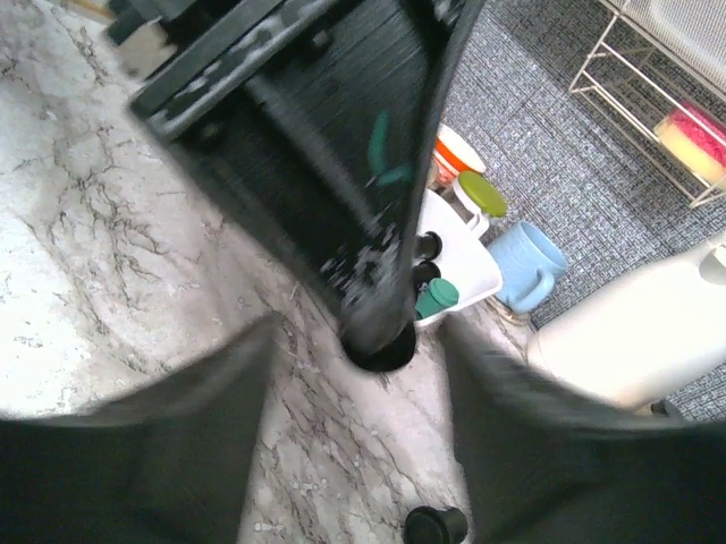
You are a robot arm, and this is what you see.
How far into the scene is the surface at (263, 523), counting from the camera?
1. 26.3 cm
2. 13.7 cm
1

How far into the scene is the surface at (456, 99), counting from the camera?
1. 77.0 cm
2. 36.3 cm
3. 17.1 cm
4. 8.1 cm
1

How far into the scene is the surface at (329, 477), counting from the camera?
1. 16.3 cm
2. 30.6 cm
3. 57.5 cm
2

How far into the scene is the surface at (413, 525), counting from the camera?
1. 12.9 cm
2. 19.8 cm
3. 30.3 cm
3

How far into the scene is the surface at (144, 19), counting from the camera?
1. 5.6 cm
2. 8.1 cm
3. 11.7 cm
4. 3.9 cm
2

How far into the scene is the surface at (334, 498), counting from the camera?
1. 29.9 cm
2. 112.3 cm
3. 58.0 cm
1

